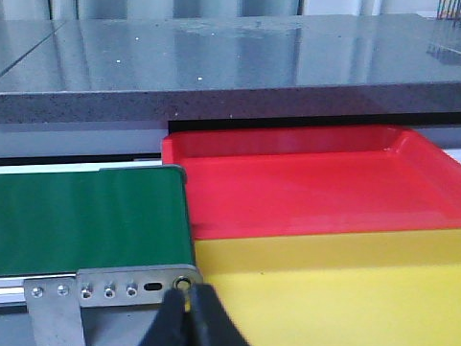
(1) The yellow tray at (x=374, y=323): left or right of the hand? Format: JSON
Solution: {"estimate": "right"}
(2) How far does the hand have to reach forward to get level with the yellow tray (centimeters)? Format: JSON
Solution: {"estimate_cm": 19.8}
